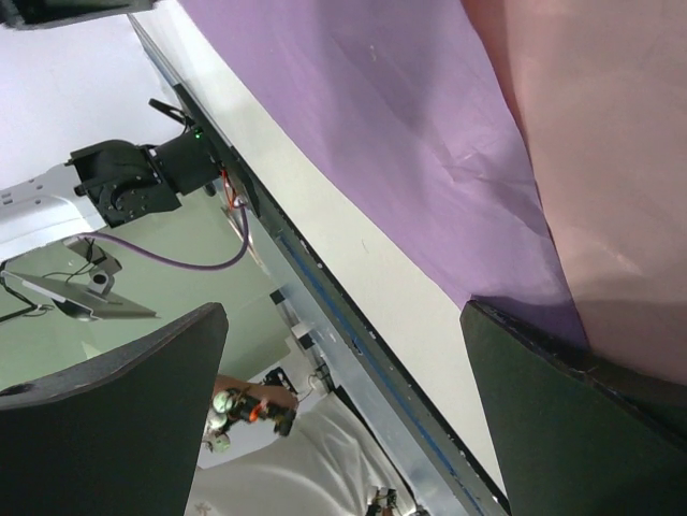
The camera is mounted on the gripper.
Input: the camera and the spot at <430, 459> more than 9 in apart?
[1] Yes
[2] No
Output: 1
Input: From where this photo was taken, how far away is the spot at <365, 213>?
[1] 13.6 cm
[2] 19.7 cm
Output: 2
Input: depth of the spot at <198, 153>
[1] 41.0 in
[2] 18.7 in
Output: 2
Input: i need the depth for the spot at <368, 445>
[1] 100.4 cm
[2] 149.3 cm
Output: 1
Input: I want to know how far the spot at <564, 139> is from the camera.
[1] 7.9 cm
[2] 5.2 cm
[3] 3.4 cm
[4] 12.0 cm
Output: 1
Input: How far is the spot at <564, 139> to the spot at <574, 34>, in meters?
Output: 0.019 m
